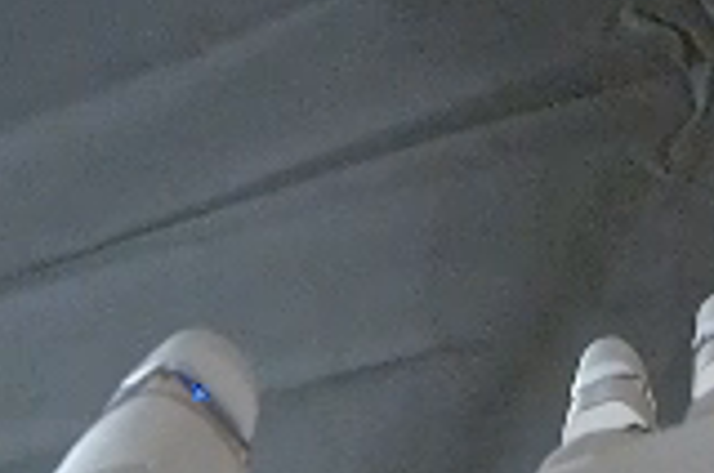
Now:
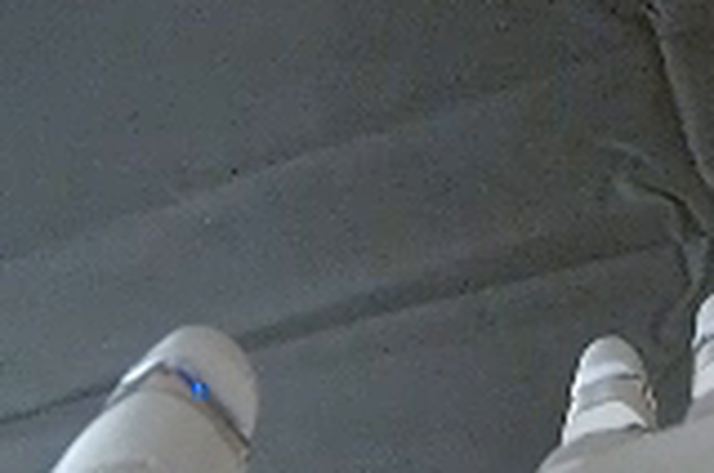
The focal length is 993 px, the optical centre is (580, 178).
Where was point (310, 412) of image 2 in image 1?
[341, 241]
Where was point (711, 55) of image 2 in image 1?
out of view
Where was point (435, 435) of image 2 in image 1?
[459, 256]
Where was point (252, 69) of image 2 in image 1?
out of view
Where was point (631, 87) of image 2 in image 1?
out of view
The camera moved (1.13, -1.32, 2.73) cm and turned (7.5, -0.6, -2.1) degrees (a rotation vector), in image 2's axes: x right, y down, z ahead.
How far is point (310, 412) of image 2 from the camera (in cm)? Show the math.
Same point in image 1: (341, 241)
Lens distortion: small, but non-square pixels can throw off triangulation
Estimated depth: about 51.2 cm
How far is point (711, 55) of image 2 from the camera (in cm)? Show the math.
Same point in image 1: out of view, so can't triangulate
Estimated depth: about 54.3 cm
